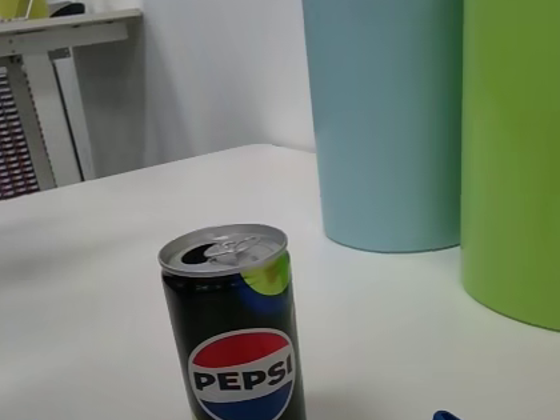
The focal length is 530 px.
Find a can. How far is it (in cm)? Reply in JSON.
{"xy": [232, 314], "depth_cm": 19.3}
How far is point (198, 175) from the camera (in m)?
0.814
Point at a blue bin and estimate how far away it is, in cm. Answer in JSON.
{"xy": [386, 54], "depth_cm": 37.0}
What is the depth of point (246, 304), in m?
0.192
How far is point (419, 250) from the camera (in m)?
0.427
